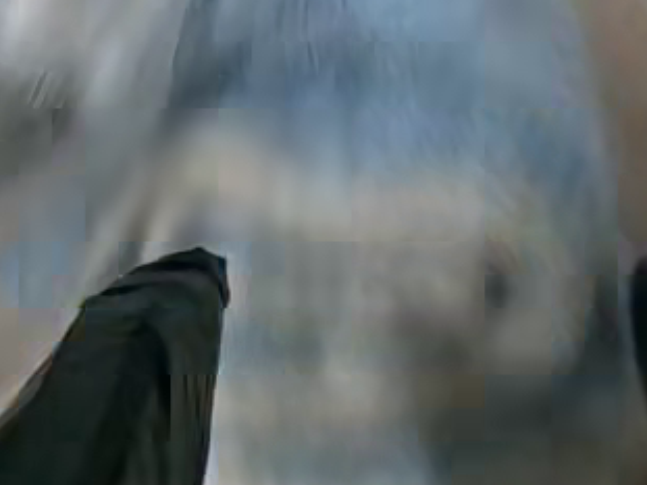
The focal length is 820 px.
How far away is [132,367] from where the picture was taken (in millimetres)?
69

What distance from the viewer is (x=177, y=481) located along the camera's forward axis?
7.5cm

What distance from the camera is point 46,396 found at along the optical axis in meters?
0.067

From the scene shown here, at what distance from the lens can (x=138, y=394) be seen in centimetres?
6.7

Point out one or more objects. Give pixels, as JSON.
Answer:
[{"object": "towel", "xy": [371, 84]}]

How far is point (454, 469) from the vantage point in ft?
0.371
